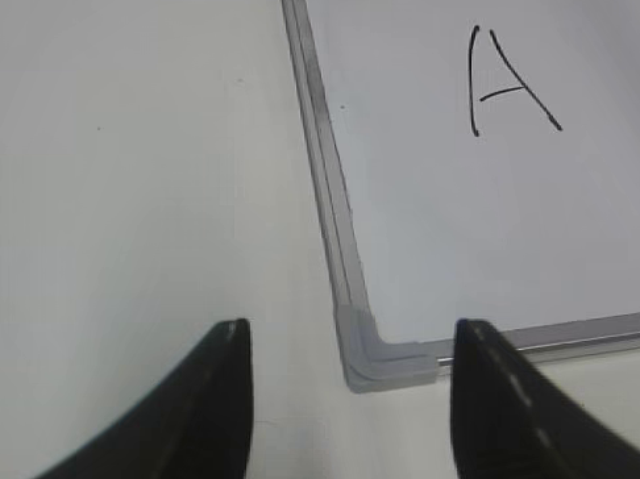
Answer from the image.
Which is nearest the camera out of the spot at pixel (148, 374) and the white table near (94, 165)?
spot at pixel (148, 374)

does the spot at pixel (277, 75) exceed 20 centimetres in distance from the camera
Yes

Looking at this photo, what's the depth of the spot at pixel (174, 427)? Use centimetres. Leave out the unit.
8.4

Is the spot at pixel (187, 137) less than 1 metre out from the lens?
Yes

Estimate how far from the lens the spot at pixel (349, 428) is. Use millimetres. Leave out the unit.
353

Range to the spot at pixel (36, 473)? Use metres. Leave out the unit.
0.341

